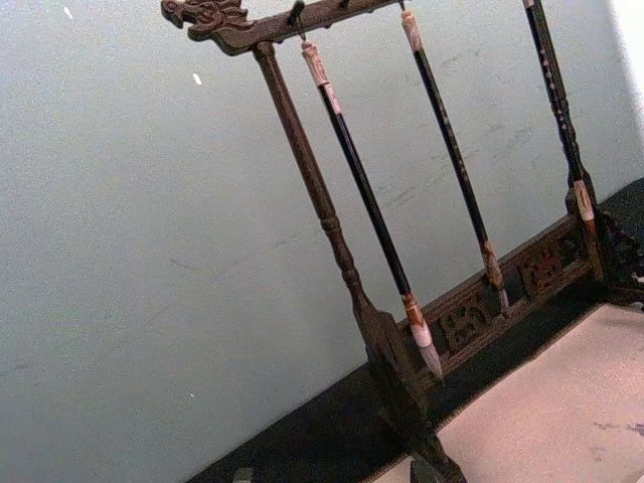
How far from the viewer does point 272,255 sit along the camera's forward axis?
410 mm

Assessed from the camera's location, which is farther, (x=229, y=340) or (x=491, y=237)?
(x=491, y=237)

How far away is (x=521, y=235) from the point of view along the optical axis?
53.0cm

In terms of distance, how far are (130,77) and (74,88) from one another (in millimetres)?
44

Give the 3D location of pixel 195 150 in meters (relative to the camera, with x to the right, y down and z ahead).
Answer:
(-0.119, -0.079, 0.368)

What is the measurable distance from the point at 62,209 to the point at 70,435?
211mm

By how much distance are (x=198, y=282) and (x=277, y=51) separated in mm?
236

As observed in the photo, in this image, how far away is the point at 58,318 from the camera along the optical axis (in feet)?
1.140

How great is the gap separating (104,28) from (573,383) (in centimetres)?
43.9

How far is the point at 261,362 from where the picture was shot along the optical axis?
42.3cm

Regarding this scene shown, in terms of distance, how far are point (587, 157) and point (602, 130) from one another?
45 mm

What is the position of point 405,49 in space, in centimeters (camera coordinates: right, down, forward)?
(8.9, -20.2, 43.0)

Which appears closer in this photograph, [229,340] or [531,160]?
[229,340]

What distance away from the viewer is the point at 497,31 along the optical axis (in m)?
0.470

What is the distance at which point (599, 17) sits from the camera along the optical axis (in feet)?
1.730

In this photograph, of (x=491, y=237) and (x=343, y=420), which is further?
(x=491, y=237)

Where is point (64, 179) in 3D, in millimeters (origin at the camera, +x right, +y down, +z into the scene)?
(-220, -47, 334)

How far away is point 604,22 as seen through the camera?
53.2 cm

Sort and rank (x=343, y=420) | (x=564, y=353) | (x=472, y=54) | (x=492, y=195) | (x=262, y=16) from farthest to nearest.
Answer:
(x=492, y=195) > (x=472, y=54) > (x=262, y=16) > (x=343, y=420) > (x=564, y=353)

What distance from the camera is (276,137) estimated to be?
0.393 m

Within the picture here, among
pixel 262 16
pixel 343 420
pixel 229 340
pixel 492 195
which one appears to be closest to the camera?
pixel 343 420

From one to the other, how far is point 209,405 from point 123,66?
333 millimetres

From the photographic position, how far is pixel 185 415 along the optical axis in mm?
402
